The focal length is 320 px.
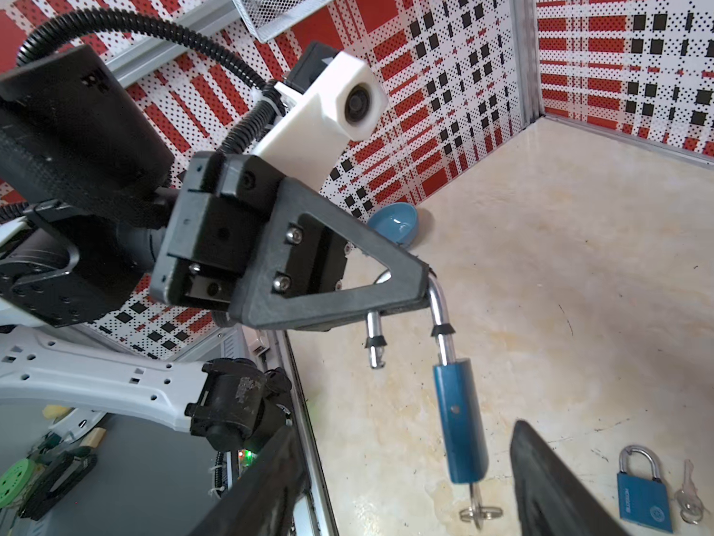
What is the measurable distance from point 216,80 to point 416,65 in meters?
0.355

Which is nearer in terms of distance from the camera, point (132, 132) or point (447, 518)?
point (132, 132)

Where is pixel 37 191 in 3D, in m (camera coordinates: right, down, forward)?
(-0.158, -0.036, 0.184)

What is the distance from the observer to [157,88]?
1.680 ft

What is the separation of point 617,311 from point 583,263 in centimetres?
8.3

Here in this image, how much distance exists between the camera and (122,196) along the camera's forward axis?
176mm

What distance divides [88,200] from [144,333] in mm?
630

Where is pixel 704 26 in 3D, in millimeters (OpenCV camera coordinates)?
(486, -318, 379)

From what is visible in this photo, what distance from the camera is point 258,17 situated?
47.5 centimetres

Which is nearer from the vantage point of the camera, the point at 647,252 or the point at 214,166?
the point at 214,166

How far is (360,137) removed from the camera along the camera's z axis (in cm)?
18.6

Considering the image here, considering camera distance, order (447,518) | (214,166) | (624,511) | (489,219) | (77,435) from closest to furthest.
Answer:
(214,166) → (624,511) → (447,518) → (489,219) → (77,435)

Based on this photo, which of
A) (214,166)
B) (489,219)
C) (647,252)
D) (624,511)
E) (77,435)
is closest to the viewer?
(214,166)

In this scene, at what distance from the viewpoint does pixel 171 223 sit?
5.68 inches

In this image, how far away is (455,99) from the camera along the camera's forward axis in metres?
0.667

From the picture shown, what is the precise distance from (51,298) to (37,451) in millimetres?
737

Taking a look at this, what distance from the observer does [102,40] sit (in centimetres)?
46.9

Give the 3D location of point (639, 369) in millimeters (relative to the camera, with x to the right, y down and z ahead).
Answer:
(319, 108, 321)

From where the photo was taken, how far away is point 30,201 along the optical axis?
19.4cm

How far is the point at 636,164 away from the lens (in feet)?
1.586

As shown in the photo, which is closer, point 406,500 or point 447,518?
point 447,518

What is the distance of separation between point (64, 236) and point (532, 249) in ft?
1.729

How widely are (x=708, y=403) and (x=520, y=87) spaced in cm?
66.9
